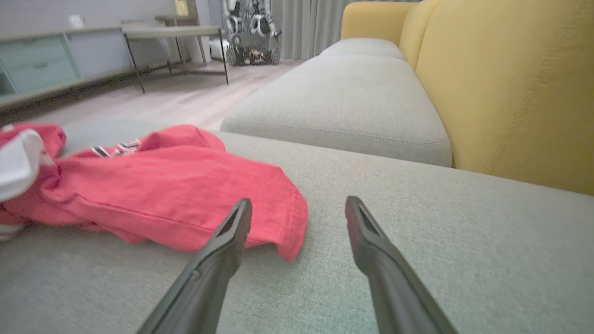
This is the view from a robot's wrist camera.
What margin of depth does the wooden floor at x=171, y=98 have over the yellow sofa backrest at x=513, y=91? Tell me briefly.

1.51 m farther.

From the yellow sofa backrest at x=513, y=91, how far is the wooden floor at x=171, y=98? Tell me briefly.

Just about 2.07 m.

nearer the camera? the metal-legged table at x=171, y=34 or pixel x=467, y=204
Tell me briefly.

That's pixel x=467, y=204.

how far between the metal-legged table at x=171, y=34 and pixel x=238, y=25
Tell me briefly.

Around 1.76 m, point to point.

